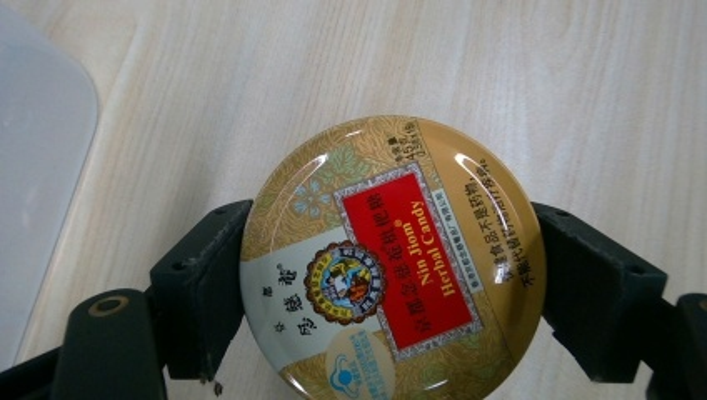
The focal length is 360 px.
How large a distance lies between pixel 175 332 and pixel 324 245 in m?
0.033

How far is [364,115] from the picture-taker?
13.5 centimetres

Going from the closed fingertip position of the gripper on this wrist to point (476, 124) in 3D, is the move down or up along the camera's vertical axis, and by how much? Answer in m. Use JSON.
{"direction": "up", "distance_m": 0.036}

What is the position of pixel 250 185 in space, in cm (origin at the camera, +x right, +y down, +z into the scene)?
(-3.7, -0.5, 13.0)

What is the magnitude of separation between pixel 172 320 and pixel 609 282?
0.082m

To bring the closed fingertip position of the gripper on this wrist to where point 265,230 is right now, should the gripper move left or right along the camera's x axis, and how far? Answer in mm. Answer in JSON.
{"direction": "left", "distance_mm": 29}

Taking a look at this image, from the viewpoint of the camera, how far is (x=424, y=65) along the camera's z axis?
13.8cm

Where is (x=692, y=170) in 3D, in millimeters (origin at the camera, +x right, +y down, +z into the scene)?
(127, -11, 135)

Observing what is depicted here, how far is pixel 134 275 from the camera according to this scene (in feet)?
0.406

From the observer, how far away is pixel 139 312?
0.061 metres

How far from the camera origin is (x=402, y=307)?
7.7 centimetres

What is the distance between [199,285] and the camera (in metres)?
0.066

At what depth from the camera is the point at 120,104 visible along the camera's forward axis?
0.435 ft

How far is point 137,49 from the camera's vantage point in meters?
0.136

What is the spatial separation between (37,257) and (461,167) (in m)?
0.142

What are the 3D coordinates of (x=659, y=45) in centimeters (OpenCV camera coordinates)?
(12.1, -6.1, 14.2)

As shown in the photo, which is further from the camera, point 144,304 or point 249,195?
point 249,195

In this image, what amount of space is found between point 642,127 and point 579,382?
0.319 ft

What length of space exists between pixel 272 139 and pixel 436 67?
0.223 feet

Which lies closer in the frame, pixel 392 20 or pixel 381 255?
pixel 381 255

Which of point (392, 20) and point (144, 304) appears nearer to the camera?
point (144, 304)

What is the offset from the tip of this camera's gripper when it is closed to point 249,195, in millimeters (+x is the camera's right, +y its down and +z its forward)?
(-47, -9, 16)

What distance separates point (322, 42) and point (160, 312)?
0.111m

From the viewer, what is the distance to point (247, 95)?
0.442 ft

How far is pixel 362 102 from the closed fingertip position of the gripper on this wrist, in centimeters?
5.0
